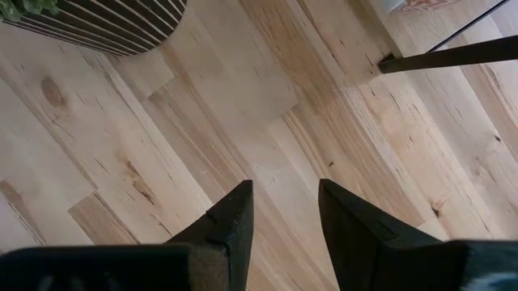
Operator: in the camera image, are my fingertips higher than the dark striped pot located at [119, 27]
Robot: no
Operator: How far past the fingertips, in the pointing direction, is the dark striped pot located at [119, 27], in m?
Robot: 0.102 m
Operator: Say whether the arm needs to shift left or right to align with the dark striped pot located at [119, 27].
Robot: left
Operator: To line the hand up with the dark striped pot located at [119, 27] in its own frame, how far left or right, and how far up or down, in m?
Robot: 0.111 m to the left, 0.069 m up
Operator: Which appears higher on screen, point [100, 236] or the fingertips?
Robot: the fingertips
